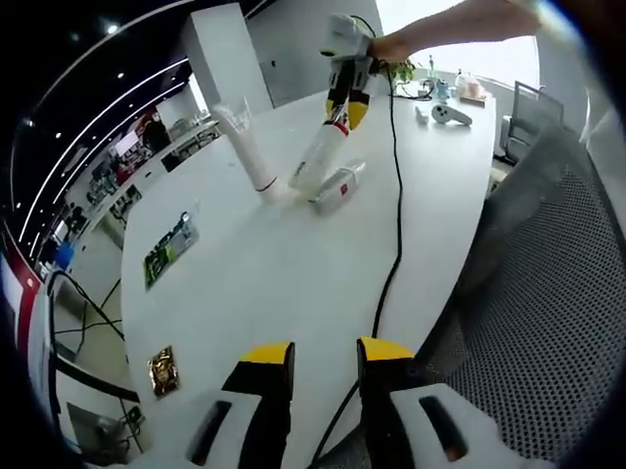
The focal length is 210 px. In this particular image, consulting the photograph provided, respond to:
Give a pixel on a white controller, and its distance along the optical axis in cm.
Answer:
(445, 112), 43.1 cm

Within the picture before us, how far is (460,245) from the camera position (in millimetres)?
206

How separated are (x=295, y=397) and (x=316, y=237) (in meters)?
0.186

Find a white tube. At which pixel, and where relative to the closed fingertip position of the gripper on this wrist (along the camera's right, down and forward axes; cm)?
(246,149), offset (-10.7, -19.3, 13.6)

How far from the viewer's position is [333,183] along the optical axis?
0.283 meters

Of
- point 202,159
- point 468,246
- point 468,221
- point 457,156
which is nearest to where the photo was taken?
point 468,246

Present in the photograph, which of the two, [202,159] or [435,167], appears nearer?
[435,167]

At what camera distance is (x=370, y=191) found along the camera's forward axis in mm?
300

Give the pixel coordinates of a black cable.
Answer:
(398, 246)

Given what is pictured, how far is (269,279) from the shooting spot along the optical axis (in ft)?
0.776

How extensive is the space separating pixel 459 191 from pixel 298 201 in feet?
0.846

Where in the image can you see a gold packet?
(162, 371)

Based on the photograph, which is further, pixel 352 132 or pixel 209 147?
pixel 209 147

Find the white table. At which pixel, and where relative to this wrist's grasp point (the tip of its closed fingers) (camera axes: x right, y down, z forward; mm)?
(274, 283), offset (-53, -8, 107)

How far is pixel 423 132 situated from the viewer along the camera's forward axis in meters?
0.425

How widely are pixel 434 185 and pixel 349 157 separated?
0.180 m

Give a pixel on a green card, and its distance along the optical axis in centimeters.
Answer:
(168, 249), 33.1 centimeters

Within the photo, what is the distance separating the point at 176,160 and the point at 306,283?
13.505 feet

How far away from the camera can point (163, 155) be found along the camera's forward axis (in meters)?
1.609

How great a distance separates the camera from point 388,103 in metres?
0.677

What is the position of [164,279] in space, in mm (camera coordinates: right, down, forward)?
(-278, 57, 282)

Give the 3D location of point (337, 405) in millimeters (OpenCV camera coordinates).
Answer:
(13, 133, 137)

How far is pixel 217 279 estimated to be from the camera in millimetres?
255
